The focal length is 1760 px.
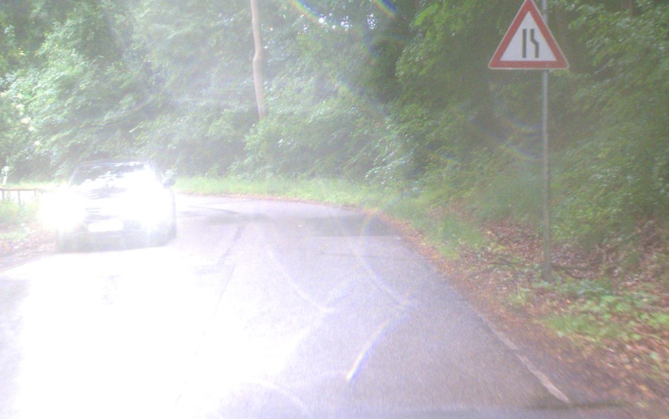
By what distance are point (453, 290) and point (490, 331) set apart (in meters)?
3.91

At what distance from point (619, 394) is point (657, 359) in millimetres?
1713

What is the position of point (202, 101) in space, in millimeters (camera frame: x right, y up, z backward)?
(-5884, 4759, -77960)

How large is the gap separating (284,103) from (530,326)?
176 feet

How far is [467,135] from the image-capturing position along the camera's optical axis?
49.0 m

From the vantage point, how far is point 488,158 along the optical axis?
4683 cm

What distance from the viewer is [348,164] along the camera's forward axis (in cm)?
6335

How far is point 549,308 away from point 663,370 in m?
4.14

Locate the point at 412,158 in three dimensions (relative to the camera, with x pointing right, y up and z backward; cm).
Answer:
(230, 150, -5228)

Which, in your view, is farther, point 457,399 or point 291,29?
point 291,29

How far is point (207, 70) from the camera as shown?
253 feet

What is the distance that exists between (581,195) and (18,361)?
16.1 m

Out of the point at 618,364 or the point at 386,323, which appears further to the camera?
the point at 386,323

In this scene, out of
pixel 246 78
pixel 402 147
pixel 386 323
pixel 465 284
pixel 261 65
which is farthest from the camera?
pixel 246 78

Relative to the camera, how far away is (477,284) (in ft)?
62.2

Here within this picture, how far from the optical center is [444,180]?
163ft

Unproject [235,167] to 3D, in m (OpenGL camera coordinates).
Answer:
(-4.19, 1.75, -74.41)

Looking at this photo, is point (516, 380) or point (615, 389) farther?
point (516, 380)

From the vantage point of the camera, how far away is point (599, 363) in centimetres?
1199

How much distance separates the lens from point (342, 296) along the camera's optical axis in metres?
17.4

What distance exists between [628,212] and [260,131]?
1849 inches

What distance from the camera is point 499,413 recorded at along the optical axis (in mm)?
10001

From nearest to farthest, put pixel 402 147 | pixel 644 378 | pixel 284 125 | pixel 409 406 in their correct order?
pixel 409 406 < pixel 644 378 < pixel 402 147 < pixel 284 125
